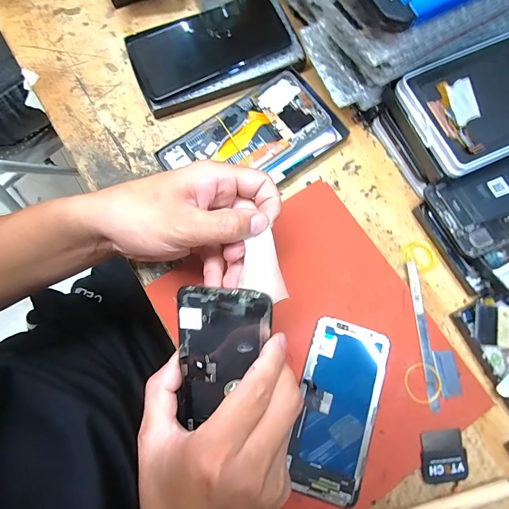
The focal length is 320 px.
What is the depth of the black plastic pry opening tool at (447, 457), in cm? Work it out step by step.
Edge pixels: (444, 429), (444, 483)
Actual span parallel to the image plane ≈ 4.4 cm
Apparent span = 483 - 429 = 54 px
Distance from the camera = focal length * actual span / apparent span = 320 * 4.4 / 54 = 26.1 cm
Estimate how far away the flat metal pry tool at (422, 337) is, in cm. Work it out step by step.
Edge pixels: (412, 261), (436, 412)
Actual span parallel to the image plane ≈ 13.6 cm
Apparent span = sqrt((436 - 412)^2 + (412 - 261)^2) = 153 px
Distance from the camera = focal length * actual span / apparent span = 320 * 13.6 / 153 = 28.4 cm
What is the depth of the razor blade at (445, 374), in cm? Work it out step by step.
Edge pixels: (442, 351), (453, 397)
Actual span parallel to the image plane ≈ 4.2 cm
Apparent span = sqrt((453 - 442)^2 + (397 - 351)^2) = 47 px
Distance from the camera = focal length * actual span / apparent span = 320 * 4.2 / 47 = 28.6 cm
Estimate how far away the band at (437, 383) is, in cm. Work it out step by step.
Edge pixels: (420, 362), (420, 404)
Actual span parallel to the image plane ≈ 3.7 cm
Apparent span = 404 - 362 = 42 px
Distance from the camera = focal length * actual span / apparent span = 320 * 3.7 / 42 = 28.2 cm
